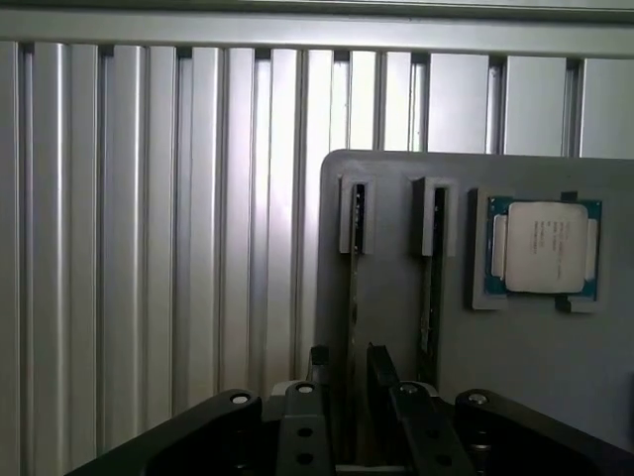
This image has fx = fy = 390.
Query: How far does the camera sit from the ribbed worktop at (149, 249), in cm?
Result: 19.8 centimeters
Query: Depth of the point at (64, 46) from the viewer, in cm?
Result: 19.6 centimeters
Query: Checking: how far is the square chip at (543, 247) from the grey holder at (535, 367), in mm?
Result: 63 millimeters
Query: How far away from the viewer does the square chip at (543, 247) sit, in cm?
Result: 17.9 centimeters
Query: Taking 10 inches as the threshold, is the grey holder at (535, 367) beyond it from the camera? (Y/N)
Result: N
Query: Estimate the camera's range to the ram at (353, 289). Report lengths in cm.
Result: 17.9 centimeters
